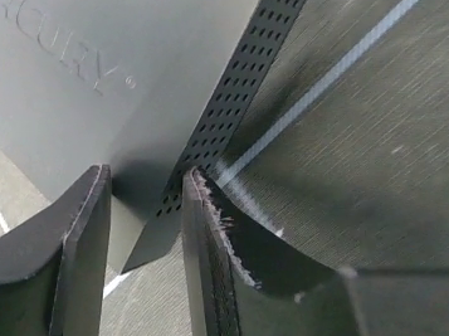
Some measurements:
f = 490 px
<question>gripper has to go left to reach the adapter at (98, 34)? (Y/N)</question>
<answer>Y.</answer>
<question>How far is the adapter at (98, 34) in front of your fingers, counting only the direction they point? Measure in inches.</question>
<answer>About 1.4 in.</answer>
